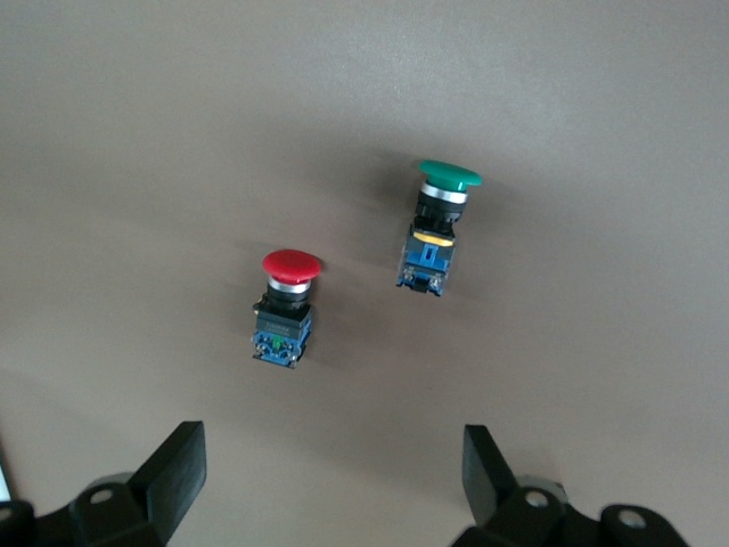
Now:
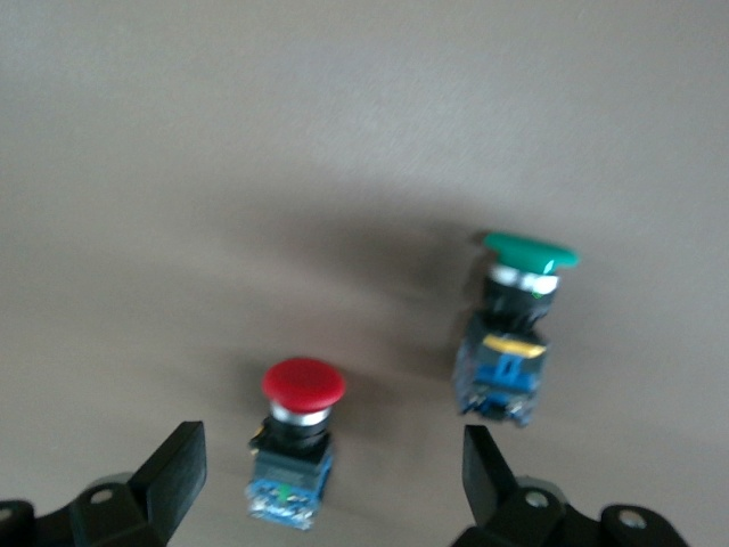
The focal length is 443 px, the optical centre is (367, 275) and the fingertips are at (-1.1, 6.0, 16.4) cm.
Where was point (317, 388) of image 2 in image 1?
[301, 268]
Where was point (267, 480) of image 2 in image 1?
[265, 332]
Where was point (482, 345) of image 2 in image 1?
[412, 238]
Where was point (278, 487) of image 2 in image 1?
[273, 337]
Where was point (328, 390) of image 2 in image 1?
[309, 270]
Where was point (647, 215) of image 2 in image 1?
[539, 152]
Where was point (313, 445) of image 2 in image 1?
[298, 308]
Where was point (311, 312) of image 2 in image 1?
[297, 216]
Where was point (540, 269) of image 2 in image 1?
[455, 187]
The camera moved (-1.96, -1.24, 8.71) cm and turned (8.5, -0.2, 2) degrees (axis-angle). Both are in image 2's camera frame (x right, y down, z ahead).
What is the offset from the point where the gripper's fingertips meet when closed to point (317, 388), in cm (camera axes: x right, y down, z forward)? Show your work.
Match in image 1: (301, 268)
Lens distortion: small
Without the rotation = (301, 268) rotated by (-8.5, 0.2, -2) degrees = (303, 336)
Disparity in y = 336 − 388 = -52 px
Pixels from centre = 336 − 275 = 61 px
Depth = (focal length × move down − pixels from centre × move ahead) ÷ disparity = (443 × (-1.24) − 61 × 8.71) ÷ (-52) = (-549.32 − 531.31) ÷ (-52) = -1080.63 ÷ (-52) = 20.8 cm
Right of the camera = (x − centre x) × depth ÷ focal length = (317 − 367) × 20.8 ÷ 443 = -2.3 cm
Down from the camera = (y − centre y) × depth ÷ focal length = (388 − 275) × 20.8 ÷ 443 = 5.3 cm
Offset = (right, down, depth) − fingertips = (-2.3, 5.3, 20.8) − (-1.1, 6.0, 16.4) = (-1.2, -0.7, 4.4) cm
Between the fingers? no
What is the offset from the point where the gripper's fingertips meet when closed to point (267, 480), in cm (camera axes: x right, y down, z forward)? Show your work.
Match in image 1: (265, 332)
Lens distortion: small
Without the rotation = (265, 332) rotated by (-8.5, 0.2, -2) degrees = (267, 404)
Disparity in y = 404 − 480 = -76 px
Pixels from centre = 404 − 275 = 129 px
Depth = (focal length × move down − pixels from centre × move ahead) ÷ disparity = (443 × (-1.24) − 129 × 8.71) ÷ (-76) = (-549.32 − 1123.59) ÷ (-76) = -1672.91 ÷ (-76) = 22.0 cm
Right of the camera = (x − centre x) × depth ÷ focal length = (267 − 367) × 22.0 ÷ 443 = -5.0 cm
Down from the camera = (y − centre y) × depth ÷ focal length = (480 − 275) × 22.0 ÷ 443 = 10.2 cm
Offset = (right, down, depth) − fingertips = (-5.0, 10.2, 22.0) − (-1.1, 6.0, 16.4) = (-3.9, 4.2, 5.6) cm
Between the fingers? no
